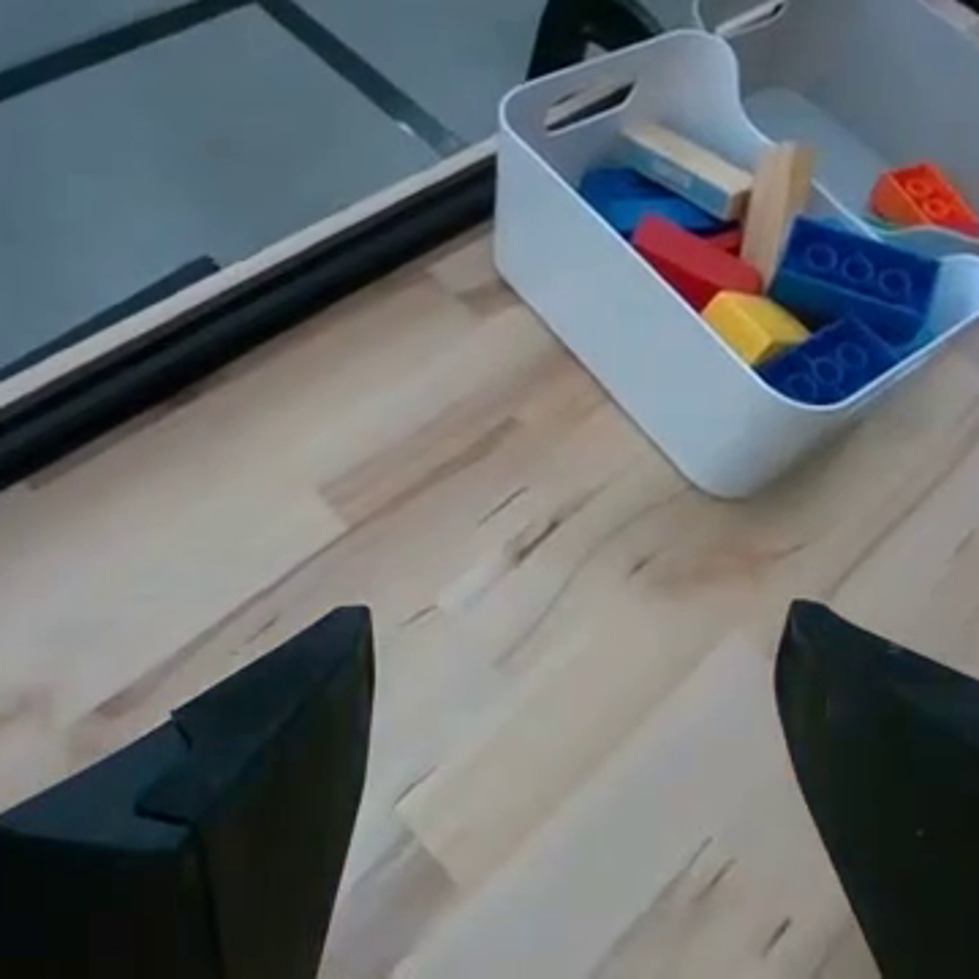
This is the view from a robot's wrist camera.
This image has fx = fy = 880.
dist the blue block at [857, 281] to the orange block at [920, 199]: 144 mm
Distance (the blue brick at [618, 191], the small yellow block at [749, 322]): 127 mm
the blue block at [857, 281] estimated length: 63 mm
measured depth of the blue block at [857, 281]: 368 mm
the orange block at [920, 199] camera depth: 469 mm
